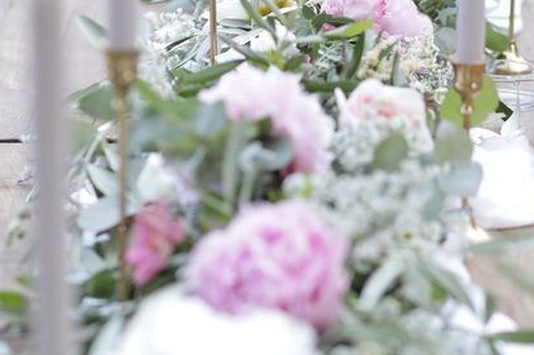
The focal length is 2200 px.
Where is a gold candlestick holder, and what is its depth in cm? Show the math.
Location: (122, 109)
Opposite edges: (122, 49), (122, 300)
Span in pixels = 300 − 49 = 251 px
True span ≈ 16.8 cm
Depth = focal length × true span ÷ span in pixels = 2200 × 16.8 ÷ 251 = 147.3 cm
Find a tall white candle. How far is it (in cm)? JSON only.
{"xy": [51, 189], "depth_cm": 127.7}
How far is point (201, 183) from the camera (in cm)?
150.2
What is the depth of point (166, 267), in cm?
151.2
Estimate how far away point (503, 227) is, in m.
1.73
